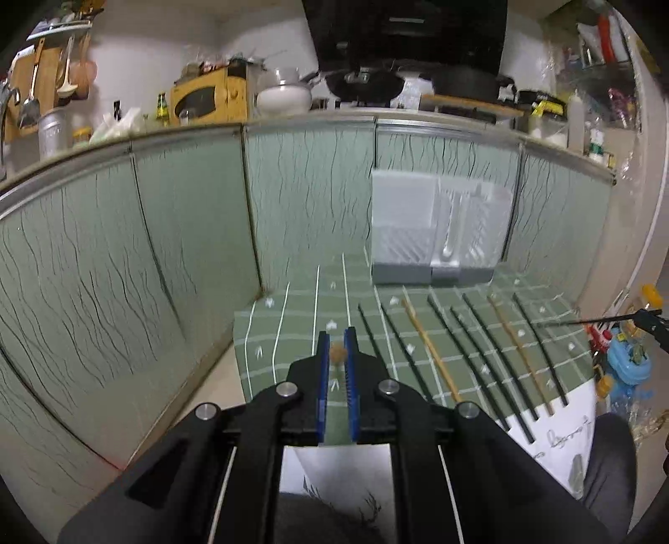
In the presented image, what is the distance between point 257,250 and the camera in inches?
38.71

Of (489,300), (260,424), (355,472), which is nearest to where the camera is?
(260,424)

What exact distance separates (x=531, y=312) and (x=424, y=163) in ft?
1.667

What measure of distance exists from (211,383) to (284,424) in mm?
860

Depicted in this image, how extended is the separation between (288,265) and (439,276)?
67.1 cm

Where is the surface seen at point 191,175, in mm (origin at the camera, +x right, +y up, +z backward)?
(-392, 279, -588)

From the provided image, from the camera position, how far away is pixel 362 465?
0.189 m

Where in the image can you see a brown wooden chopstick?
(337, 354)

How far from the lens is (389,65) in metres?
0.717

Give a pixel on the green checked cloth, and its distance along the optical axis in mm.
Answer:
(293,335), 333 mm

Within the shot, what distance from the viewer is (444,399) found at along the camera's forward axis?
0.245 metres

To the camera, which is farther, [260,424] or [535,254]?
[535,254]

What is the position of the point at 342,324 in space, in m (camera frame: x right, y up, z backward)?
(0.012, -0.066, -0.354)

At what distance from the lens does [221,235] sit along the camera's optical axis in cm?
77.2

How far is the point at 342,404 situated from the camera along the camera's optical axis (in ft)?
0.807

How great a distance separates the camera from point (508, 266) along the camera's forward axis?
1.645ft

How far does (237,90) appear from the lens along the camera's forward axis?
2.701 ft

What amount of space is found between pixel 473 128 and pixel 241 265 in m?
0.903

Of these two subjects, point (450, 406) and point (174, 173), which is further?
point (174, 173)
